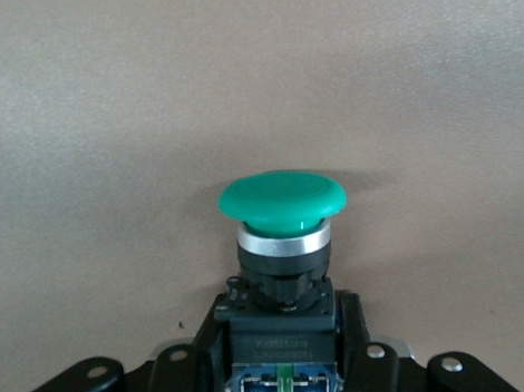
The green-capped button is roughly 1.5 in across.
